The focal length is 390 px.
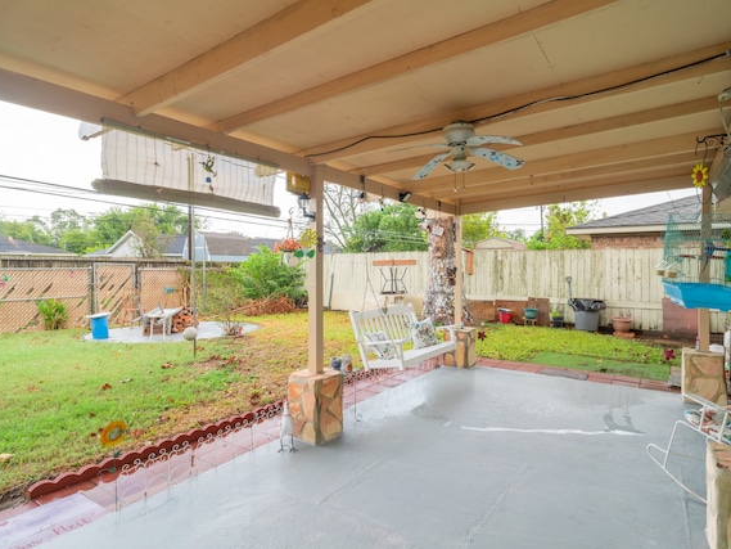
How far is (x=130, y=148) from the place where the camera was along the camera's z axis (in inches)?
103

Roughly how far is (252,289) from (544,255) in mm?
8058

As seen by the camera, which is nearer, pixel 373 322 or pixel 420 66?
pixel 420 66

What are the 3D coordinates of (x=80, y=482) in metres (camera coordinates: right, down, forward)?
(-1.92, 1.41, 2.74)

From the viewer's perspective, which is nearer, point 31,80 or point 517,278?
point 31,80

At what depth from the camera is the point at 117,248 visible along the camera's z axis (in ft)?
80.2

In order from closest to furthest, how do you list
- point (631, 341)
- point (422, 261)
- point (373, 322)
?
point (373, 322), point (631, 341), point (422, 261)

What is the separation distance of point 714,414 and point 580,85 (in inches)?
98.9

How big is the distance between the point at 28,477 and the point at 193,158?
8.10 feet

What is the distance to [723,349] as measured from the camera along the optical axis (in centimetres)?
459

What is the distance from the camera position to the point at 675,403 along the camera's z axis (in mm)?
3929

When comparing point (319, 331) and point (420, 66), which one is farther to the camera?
point (319, 331)

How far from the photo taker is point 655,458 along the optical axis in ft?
9.32

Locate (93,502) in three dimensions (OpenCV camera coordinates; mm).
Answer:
(-1679, 1407, 2500)

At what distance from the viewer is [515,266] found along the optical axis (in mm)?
9372

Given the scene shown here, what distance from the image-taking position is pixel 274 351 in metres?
6.68

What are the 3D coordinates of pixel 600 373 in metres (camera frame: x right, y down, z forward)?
(3.14, 1.32, 5.08)

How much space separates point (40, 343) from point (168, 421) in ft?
17.0

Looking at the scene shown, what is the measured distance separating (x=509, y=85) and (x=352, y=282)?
9620 mm

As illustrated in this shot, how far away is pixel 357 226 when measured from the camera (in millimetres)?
16923

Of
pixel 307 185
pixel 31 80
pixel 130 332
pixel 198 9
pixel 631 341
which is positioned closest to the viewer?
pixel 198 9

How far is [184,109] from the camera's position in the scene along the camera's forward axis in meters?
2.66

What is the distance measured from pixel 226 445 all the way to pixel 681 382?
476cm
